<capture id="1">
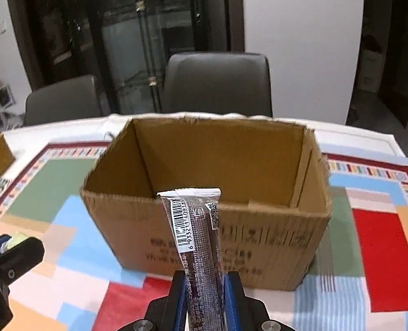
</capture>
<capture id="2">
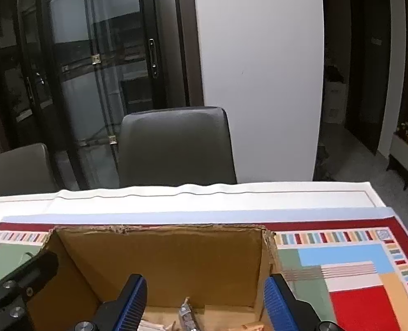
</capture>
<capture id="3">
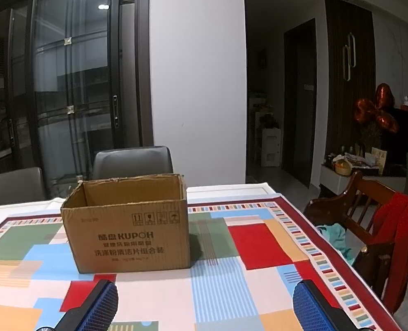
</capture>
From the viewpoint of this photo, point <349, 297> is 0.347 m away.
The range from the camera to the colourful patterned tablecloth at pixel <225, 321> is 0.326 m.
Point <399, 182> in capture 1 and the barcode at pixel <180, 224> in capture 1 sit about 0.519 m from each other.
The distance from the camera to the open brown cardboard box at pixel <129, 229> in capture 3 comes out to 0.416 m.
